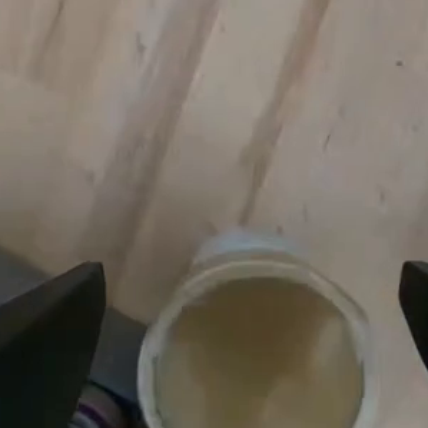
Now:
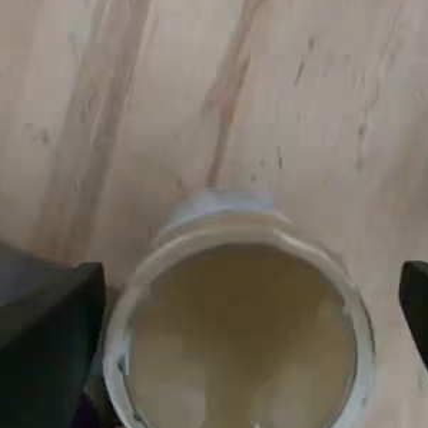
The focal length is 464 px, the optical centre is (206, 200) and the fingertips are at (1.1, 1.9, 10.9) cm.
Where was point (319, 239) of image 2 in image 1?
[338, 282]
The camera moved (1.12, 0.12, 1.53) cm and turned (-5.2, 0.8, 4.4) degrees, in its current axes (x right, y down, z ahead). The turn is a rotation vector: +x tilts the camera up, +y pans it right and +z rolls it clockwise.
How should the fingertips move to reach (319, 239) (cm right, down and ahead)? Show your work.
In image 1: (338, 282)
Lens distortion: small
With the camera's turn undone = (338, 282) rotated by (5.2, -0.8, -4.4) degrees = (334, 229)
Parallax in x = 334 - 319 = 15 px
Pixels from centre = 334 - 206 = 128 px
Depth = (focal length × move right - pixels from centre × move ahead) / parallax = (464 × 1.12 - 128 × 1.53) / 15 = (519.68 - 195.84) / 15 = 323.84 / 15 = 21.6 cm
Right of the camera = (x - centre x) × depth / focal length = (319 - 206) × 21.6 / 464 = 5.3 cm
Down from the camera = (y - centre y) × depth / focal length = (239 - 200) × 21.6 / 464 = 1.8 cm
Offset = (right, down, depth) - fingertips = (5.3, 1.8, 21.6) - (1.1, 1.9, 10.9) = (4.2, -0.1, 10.7) cm
Between the fingers? no
